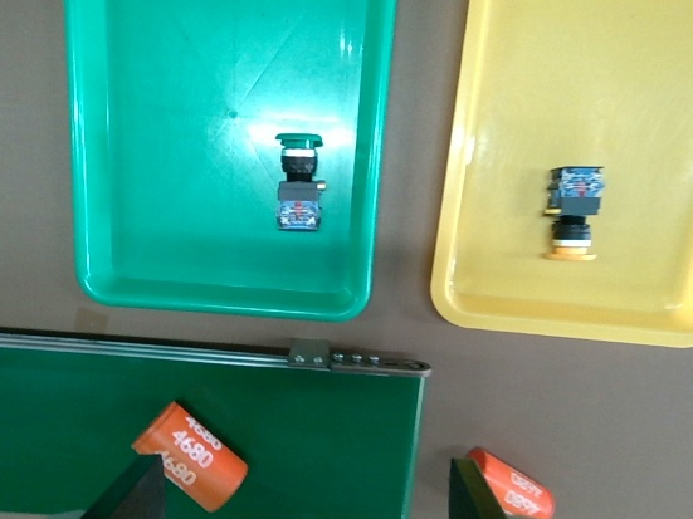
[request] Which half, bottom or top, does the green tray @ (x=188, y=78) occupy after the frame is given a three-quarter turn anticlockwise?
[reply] Top.
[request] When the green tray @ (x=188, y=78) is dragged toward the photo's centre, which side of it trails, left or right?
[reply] Left.
